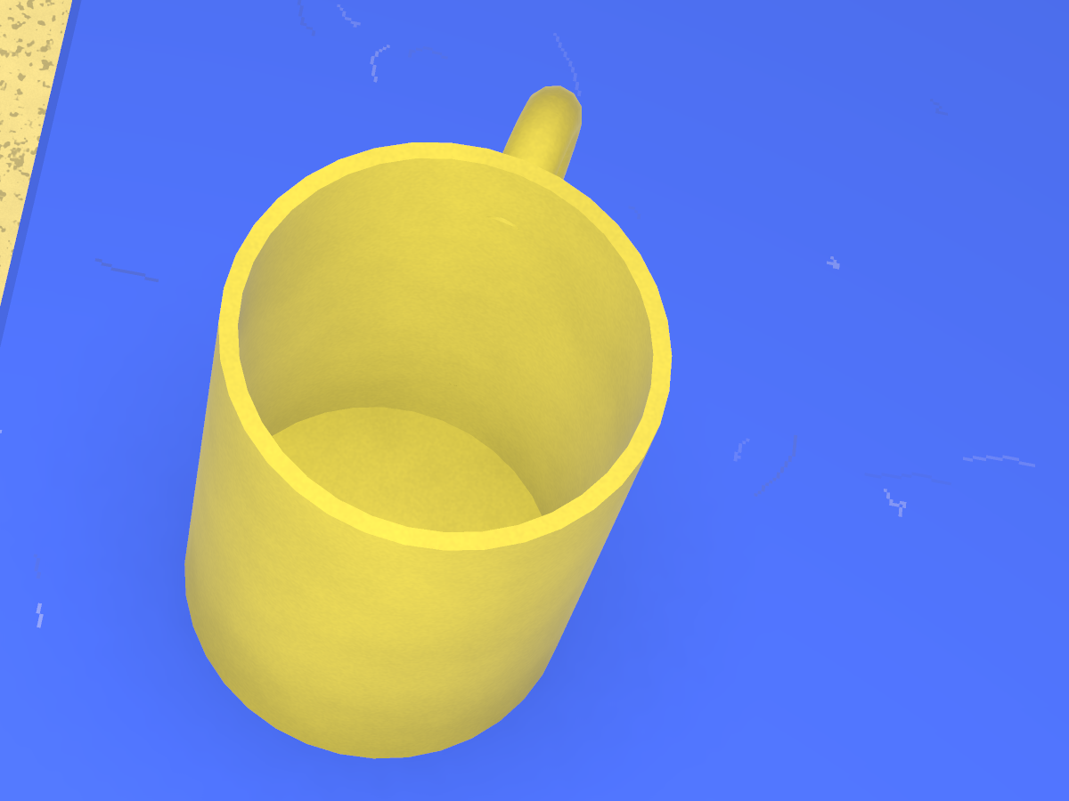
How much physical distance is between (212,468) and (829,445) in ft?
0.47

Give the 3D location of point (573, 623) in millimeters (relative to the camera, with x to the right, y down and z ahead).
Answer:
(7, 42, 551)

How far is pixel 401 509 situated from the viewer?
1.809 ft

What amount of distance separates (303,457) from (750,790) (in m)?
0.10

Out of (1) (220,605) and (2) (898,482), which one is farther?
(2) (898,482)

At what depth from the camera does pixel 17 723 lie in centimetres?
52.6

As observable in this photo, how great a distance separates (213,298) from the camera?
1.866 feet

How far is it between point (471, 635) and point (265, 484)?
4.9cm

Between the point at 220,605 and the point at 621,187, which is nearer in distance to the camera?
the point at 220,605

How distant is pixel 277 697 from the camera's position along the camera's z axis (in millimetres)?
520

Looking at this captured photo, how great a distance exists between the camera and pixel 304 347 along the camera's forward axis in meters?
0.53

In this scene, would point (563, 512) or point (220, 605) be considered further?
point (220, 605)

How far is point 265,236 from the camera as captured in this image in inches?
18.31

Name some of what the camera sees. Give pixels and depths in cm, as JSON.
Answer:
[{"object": "mug", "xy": [424, 412], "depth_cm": 56.0}]

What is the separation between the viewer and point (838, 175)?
0.60m

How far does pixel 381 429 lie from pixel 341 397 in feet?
0.04

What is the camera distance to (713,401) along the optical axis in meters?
0.58

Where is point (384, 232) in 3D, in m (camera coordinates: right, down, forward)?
(-0.025, -0.028, 0.496)
